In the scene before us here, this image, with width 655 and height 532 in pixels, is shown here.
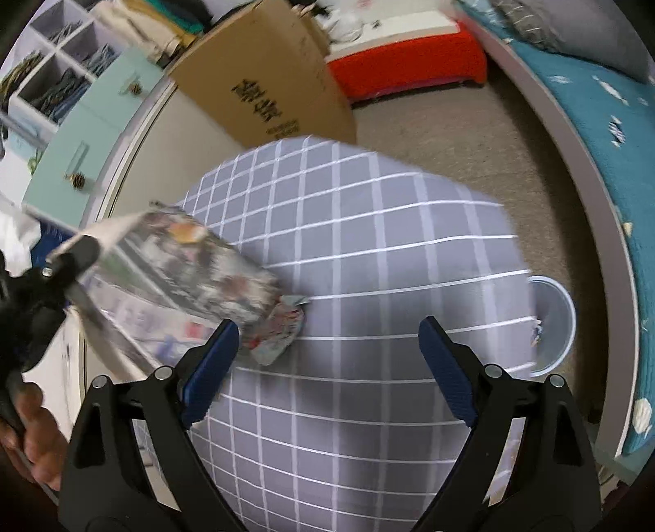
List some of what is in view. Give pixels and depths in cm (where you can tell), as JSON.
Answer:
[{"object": "table", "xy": [369, 254], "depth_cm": 20.1}, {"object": "red bench", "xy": [409, 66], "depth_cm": 93.0}, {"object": "large cardboard box", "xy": [266, 78], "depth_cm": 72.1}, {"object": "clear trash bin", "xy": [553, 323]}, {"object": "teal sheet", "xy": [606, 135]}]

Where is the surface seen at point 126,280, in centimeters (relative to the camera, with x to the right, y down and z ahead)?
(-11.7, 1.6, 11.1)

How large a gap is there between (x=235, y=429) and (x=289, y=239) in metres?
0.205

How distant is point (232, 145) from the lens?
1.015m

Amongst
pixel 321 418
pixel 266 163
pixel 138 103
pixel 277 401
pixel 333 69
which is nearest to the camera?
pixel 321 418

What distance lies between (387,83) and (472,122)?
1.529ft

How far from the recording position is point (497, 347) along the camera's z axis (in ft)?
0.445

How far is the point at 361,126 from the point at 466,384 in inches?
52.89

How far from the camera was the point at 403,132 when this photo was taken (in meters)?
1.085

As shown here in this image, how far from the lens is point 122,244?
0.115 m

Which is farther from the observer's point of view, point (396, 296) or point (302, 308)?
point (302, 308)

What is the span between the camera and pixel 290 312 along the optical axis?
0.655 feet

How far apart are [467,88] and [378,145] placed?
642 mm

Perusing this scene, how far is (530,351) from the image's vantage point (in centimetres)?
12.4

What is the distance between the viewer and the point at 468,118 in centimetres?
95.7

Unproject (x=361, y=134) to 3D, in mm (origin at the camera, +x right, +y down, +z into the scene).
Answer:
(162, -605, 1190)

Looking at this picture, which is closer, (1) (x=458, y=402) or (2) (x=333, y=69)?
(1) (x=458, y=402)

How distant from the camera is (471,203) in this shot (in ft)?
0.598
